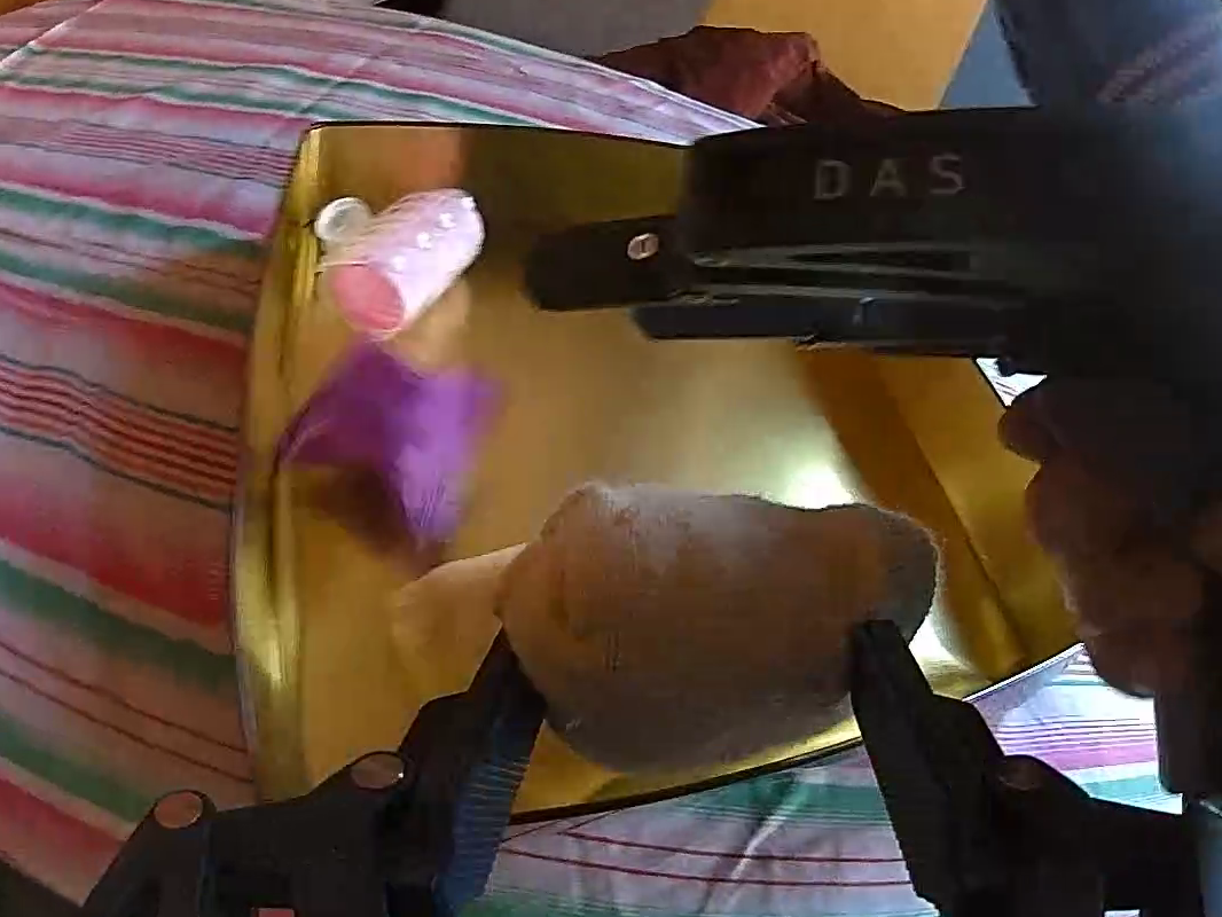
Quick check: width of the soft beige plush toy? A rough figure will do.
Approximately 6 cm.

Can you estimate how far the blurred purple pouch at pixel (405,449) is from the soft beige plush toy at pixel (714,610)? A rough figure will do.
Roughly 14 cm.

The soft beige plush toy or the gold box, farther from camera?
The farther one is the gold box.

Could you tell me how far apart the gold box at pixel (668,426) and the pink hair roller at pixel (405,266) really are? A rough figure will do.
I get 12 cm.

